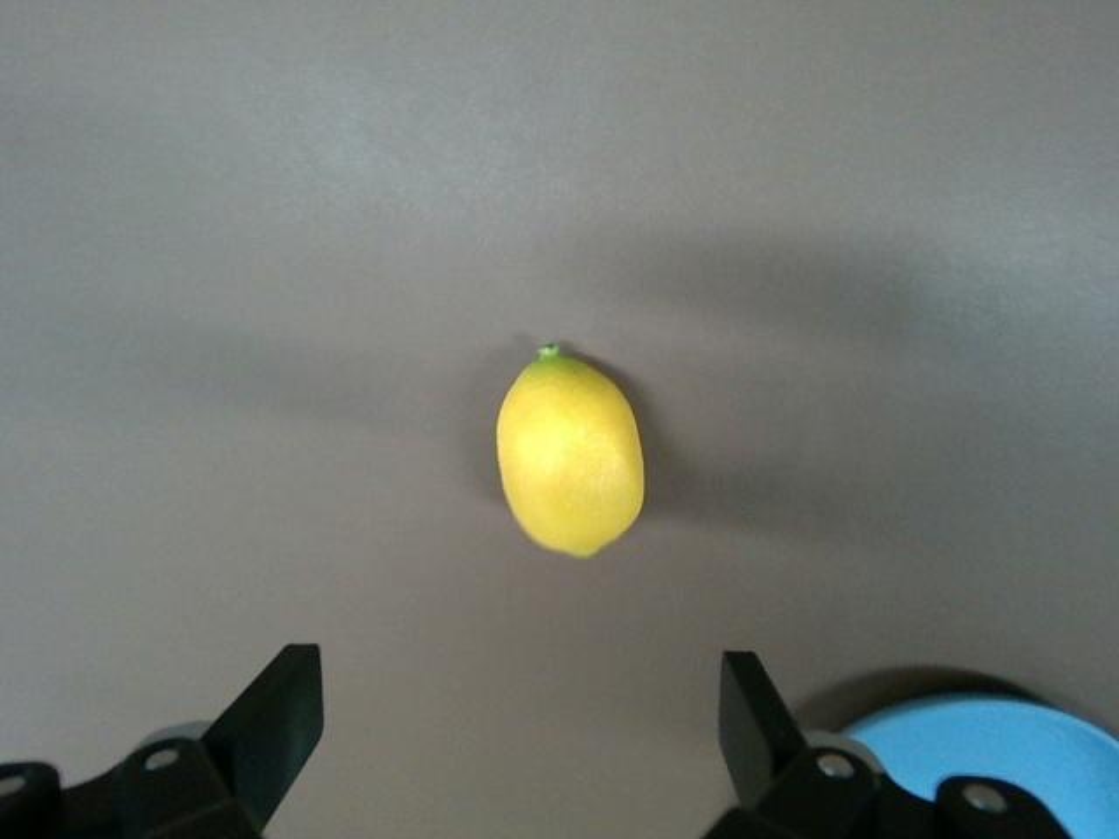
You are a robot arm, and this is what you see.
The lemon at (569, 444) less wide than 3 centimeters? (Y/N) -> N
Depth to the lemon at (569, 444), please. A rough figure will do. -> 27 centimeters
